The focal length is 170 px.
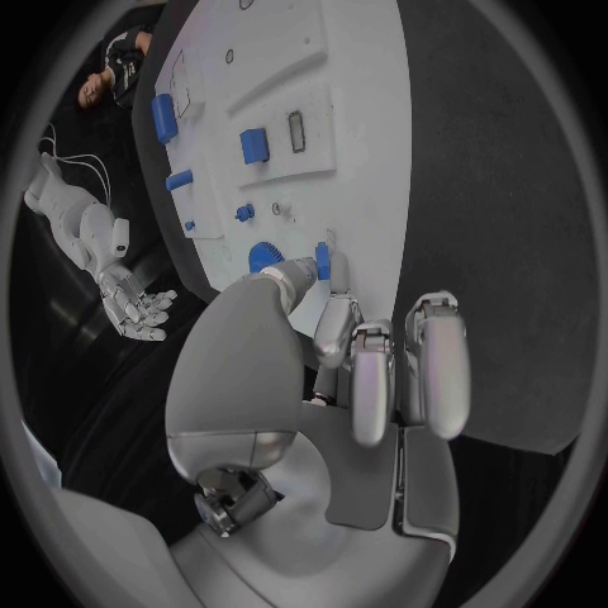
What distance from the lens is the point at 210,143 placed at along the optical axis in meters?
0.16

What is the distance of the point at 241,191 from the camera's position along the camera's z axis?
6.80 inches

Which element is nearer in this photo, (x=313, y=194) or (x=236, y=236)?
(x=313, y=194)

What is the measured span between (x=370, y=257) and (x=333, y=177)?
5.8 centimetres

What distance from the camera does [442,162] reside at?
0.231 ft

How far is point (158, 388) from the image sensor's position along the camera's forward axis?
584 mm

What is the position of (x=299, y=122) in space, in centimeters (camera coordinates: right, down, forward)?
(-0.5, -10.5, 9.6)

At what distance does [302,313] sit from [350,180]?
0.14 meters

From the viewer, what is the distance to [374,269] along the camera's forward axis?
0.435ft

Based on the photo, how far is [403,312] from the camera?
13.7 cm

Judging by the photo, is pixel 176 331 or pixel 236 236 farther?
pixel 176 331

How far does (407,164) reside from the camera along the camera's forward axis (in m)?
0.08

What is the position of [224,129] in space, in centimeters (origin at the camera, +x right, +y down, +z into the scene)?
(-9.0, -15.4, 13.7)

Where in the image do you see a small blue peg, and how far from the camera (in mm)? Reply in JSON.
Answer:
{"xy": [323, 260], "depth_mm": 132}

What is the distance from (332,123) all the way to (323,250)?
0.08 metres

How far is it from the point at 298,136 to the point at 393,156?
0.222 feet

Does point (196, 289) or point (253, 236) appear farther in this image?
point (196, 289)

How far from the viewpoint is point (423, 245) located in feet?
0.34
